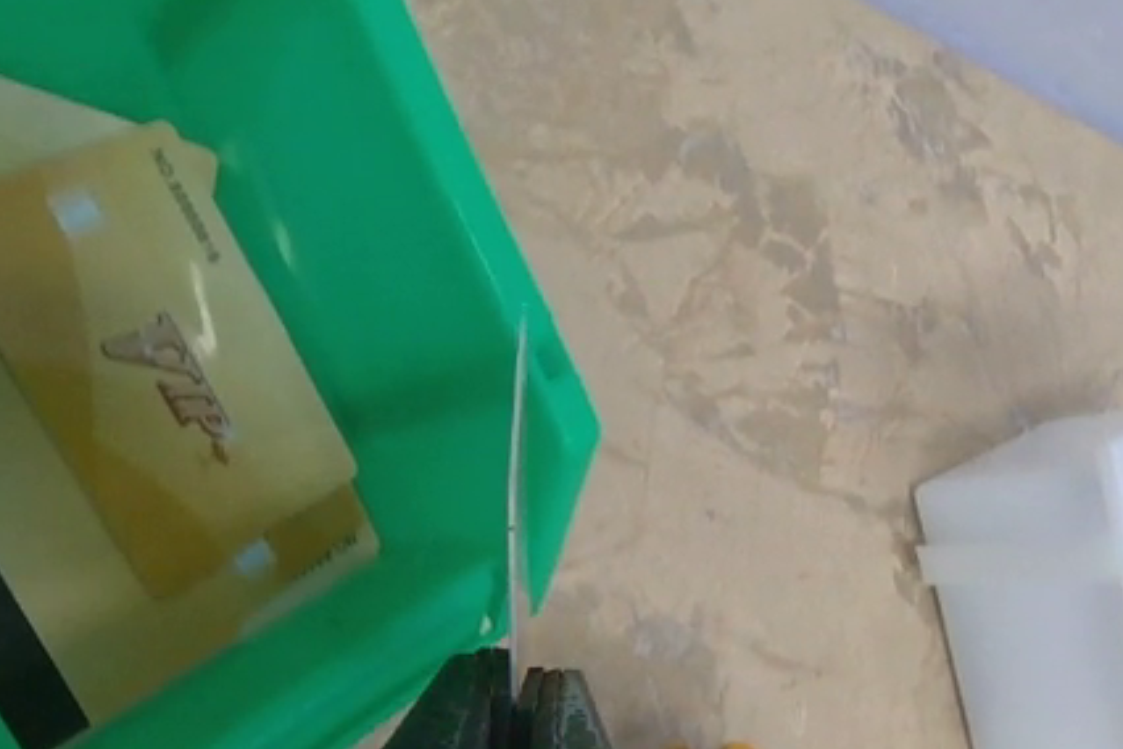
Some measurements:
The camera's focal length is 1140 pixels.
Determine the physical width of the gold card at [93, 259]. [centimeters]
5.2
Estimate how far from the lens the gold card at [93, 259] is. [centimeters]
22.2
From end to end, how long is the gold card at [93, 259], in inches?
3.3
